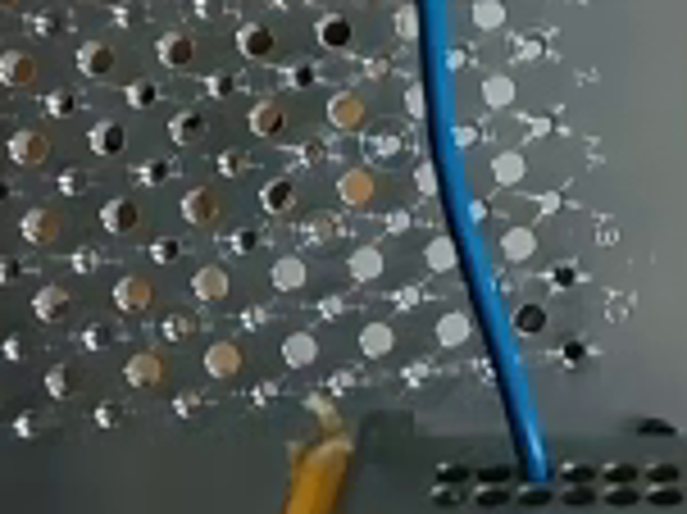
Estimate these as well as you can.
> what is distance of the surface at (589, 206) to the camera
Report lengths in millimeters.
349 millimeters
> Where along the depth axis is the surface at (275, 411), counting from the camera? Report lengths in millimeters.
359 millimeters
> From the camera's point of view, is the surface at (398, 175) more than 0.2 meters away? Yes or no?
yes
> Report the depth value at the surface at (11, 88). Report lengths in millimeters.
364 millimeters
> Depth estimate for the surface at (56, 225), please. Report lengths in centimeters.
36.6 centimeters
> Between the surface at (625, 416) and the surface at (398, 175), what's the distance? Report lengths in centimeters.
8.6 centimeters
